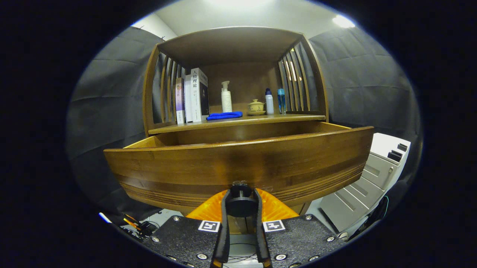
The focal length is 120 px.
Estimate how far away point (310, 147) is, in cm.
12.9
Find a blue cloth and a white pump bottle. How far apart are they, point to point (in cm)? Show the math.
Blue cloth: pixel (214, 116), depth ≈ 47.9 cm
White pump bottle: pixel (226, 93), depth ≈ 50.2 cm
Gap across the image ≈ 13.2 cm
Depth gap = 50.2 - 47.9 = 2.3 cm
Straight-line distance = √(gap across the image² + depth gap²) = √(13.2² + 2.3²) = 13.4 cm
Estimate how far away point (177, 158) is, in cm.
12.5
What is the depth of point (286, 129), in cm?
38.6
